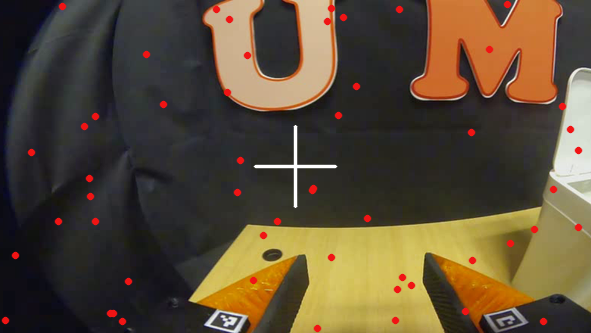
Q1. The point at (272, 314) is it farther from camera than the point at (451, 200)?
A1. No

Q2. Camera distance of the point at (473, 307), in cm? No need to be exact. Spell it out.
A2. Seven centimetres

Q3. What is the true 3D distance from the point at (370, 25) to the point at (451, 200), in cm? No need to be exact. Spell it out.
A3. Forty-nine centimetres

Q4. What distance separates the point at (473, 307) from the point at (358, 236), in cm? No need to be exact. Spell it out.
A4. Fifty-three centimetres

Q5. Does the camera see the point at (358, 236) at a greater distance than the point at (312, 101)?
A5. Yes

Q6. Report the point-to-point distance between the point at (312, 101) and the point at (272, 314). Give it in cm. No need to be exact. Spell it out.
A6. Forty-three centimetres

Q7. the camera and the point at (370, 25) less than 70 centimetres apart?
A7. Yes

